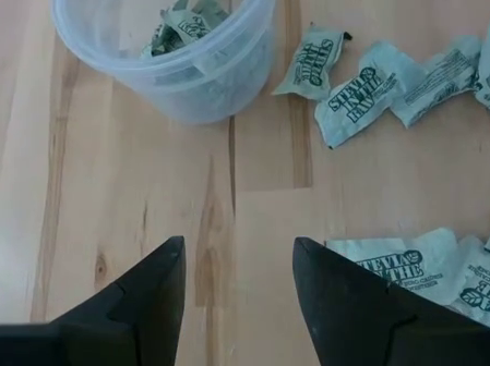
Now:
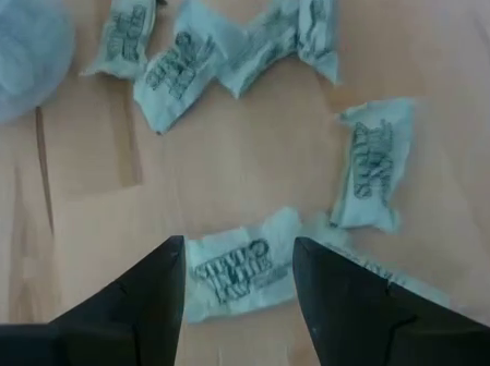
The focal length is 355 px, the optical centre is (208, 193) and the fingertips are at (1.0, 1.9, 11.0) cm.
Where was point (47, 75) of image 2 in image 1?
[245, 91]
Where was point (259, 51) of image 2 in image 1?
[435, 88]
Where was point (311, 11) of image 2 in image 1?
out of view
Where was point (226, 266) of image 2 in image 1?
[381, 266]
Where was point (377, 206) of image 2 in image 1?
out of view
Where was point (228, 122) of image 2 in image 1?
[396, 146]
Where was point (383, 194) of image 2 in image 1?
out of view
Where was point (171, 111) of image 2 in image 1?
[346, 131]
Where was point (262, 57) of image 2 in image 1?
[437, 93]
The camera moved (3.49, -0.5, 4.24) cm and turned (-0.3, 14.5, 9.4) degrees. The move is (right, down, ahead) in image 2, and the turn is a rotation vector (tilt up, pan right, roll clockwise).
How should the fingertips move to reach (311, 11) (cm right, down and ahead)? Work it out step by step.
In image 1: out of view, so can't triangulate
Estimated depth ≈ 15.7 cm
Right of the camera = (x - centre x) × depth / focal length = (311 - 208) × 15.7 / 355 = 4.6 cm
Down from the camera = (y - centre y) × depth / focal length = (11 - 193) × 15.7 / 355 = -8.0 cm
Offset = (right, down, depth) - fingertips = (4.6, -8.0, 15.7) - (1.0, 1.9, 11.0) = (3.6, -9.9, 4.7) cm
Is that point where the fingertips would close? no
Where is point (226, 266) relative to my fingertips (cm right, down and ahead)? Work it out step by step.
In image 1: (381, 266)
Lens distortion: small
Corrected for the turn = (381, 266) rotated by (0.3, -14.5, -9.4) degrees = (289, 238)
Disparity in x = 289 - 226 = 63 px
Pixels from centre = 289 - 208 = 81 px
Depth = (focal length × move right - pixels from centre × move ahead) / disparity = (355 × 3.49 - 81 × 4.24) / 63 = (1238.95 - 343.44) / 63 = 895.51 / 63 = 14.2 cm
Right of the camera = (x - centre x) × depth / focal length = (226 - 208) × 14.2 / 355 = 0.7 cm
Down from the camera = (y - centre y) × depth / focal length = (266 - 193) × 14.2 / 355 = 2.9 cm
Offset = (right, down, depth) - fingertips = (0.7, 2.9, 14.2) - (1.0, 1.9, 11.0) = (-0.3, 1.0, 3.2) cm
Is that point where the fingertips would close? no
